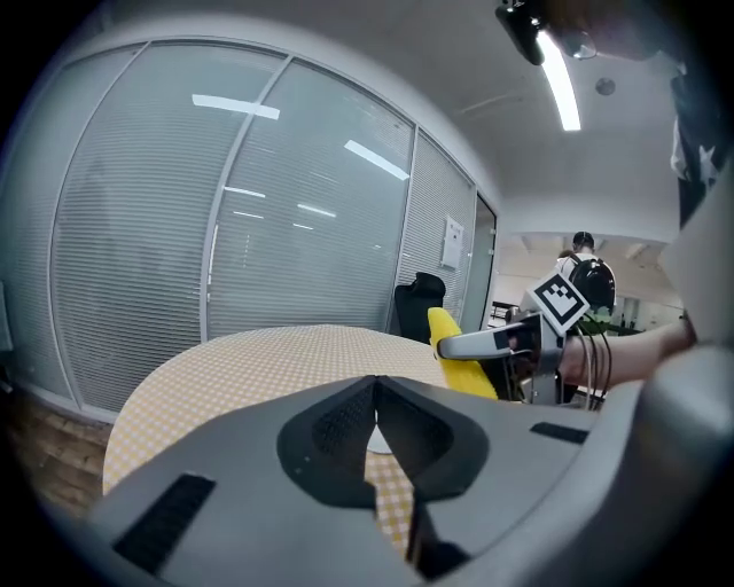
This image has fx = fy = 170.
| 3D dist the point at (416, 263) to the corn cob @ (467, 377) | 119.2 cm |
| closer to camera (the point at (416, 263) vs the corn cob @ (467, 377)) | the corn cob @ (467, 377) |
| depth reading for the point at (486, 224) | 221.2 cm |
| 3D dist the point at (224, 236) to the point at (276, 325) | 48.0 cm |
